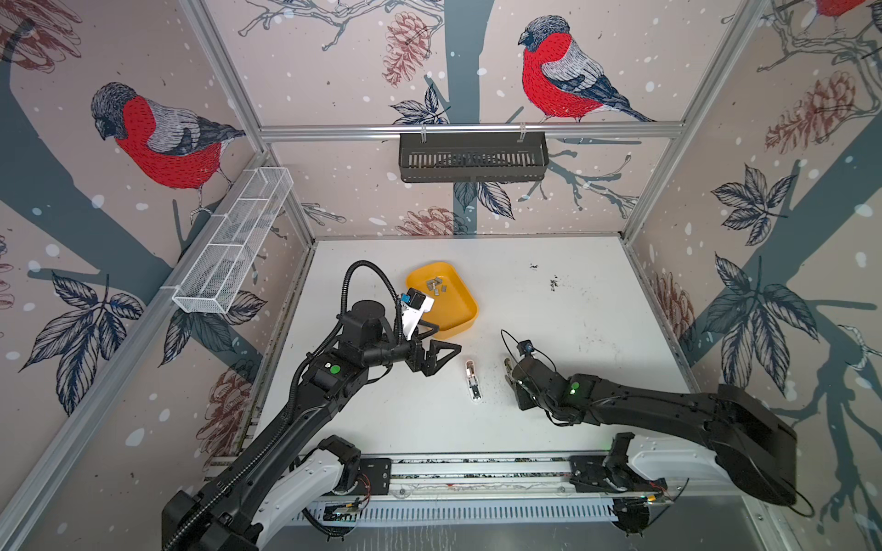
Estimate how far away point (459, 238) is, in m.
1.281
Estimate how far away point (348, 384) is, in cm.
53.1
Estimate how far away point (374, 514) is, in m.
0.709
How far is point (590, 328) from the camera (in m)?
0.991
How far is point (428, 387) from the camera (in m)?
0.894
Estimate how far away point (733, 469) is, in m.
0.430
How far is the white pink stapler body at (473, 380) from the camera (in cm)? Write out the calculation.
True span: about 10.3 cm
Edge pixels: (467, 361), (479, 400)
Apparent span = sqrt((479 - 467)^2 + (400 - 361)^2) = 41 px
Focal length: about 330 px
Depth = focal length * true span / apparent span = 330 * 10.3 / 41 = 82.9 cm
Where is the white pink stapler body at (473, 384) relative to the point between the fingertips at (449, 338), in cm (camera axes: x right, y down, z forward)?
6.3, 15.4, 16.1
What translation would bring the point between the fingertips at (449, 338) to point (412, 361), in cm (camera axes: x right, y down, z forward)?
-6.8, 2.7, -7.7
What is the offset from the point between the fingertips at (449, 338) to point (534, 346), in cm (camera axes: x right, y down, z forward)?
19.8, 3.7, 7.5
